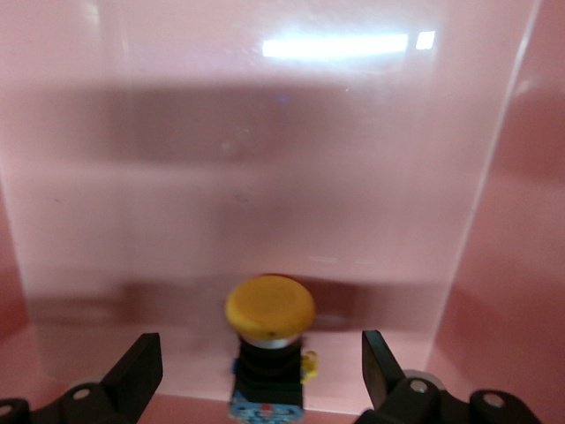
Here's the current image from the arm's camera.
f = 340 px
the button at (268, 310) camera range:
15.3 centimeters.
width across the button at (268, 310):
4.1 centimeters.
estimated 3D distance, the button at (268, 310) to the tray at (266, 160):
6.7 centimeters.
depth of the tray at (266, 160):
14.9 centimeters.
